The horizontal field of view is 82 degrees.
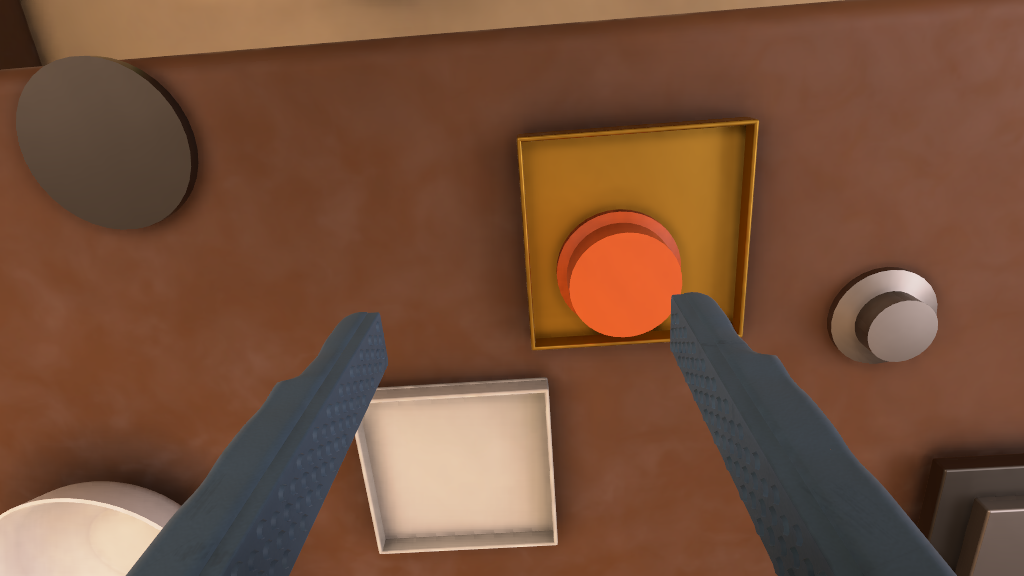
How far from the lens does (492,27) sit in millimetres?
1055

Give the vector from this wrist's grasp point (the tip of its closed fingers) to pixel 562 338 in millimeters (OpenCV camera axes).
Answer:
(31, 23, 234)

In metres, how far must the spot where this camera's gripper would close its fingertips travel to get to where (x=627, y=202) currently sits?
0.22

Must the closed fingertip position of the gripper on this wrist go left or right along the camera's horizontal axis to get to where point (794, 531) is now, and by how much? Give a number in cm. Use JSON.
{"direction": "right", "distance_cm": 3.7}

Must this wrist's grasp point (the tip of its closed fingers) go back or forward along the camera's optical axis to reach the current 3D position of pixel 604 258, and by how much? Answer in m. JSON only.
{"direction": "forward", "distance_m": 0.182}

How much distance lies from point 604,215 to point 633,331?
7.5cm

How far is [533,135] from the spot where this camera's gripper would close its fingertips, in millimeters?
204

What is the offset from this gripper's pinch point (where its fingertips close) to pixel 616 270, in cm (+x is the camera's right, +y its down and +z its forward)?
(5.9, -2.2, 18.4)

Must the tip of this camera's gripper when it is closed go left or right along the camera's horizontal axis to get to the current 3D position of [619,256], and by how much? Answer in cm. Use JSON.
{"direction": "right", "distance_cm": 6.0}

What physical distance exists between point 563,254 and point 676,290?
73 mm

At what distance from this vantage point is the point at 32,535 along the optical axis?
0.46 m

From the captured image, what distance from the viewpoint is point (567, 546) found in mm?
484

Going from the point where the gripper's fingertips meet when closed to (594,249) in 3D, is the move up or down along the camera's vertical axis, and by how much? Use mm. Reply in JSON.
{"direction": "up", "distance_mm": 35}

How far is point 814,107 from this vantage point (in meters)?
0.36

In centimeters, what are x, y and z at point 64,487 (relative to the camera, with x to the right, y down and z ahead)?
(-32.4, 14.4, 42.7)

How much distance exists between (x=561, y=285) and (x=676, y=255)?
75mm

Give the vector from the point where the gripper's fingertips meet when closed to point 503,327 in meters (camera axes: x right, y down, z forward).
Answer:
(-0.010, 0.016, 0.244)

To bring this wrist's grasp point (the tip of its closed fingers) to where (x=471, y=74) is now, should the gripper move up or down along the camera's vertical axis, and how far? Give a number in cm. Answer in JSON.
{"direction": "up", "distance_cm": 13.9}

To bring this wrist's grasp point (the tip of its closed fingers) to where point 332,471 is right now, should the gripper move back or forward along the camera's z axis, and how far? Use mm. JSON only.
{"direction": "back", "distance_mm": 44}

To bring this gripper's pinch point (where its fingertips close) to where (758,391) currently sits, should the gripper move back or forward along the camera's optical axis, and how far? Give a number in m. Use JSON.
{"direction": "back", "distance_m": 0.056}
